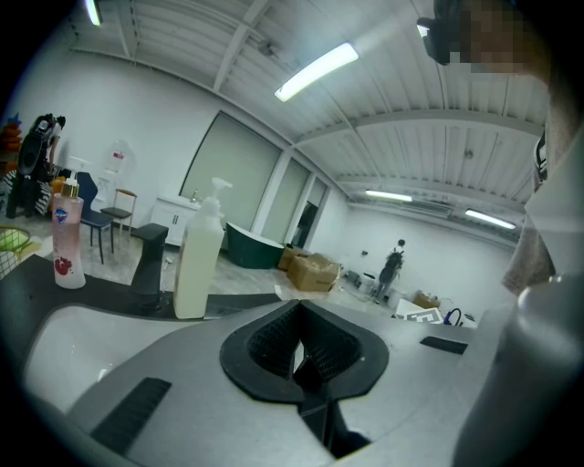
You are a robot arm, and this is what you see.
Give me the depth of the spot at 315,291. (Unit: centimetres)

It's 257 centimetres away.

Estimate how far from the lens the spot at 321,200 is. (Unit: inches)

Maybe 173 inches.

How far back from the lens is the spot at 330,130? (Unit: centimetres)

Somewhere near 210 centimetres.

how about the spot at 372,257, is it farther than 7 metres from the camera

Nope.

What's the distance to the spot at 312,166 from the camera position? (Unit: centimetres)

It's about 360 centimetres away.

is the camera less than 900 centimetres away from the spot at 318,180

Yep.

